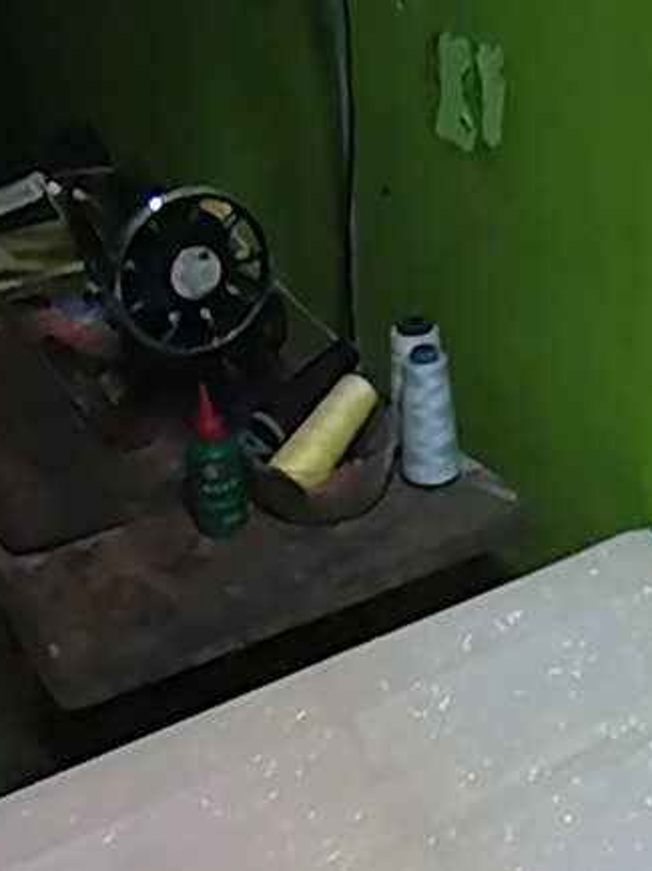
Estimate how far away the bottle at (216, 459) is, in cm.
95.1
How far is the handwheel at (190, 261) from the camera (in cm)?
99.2
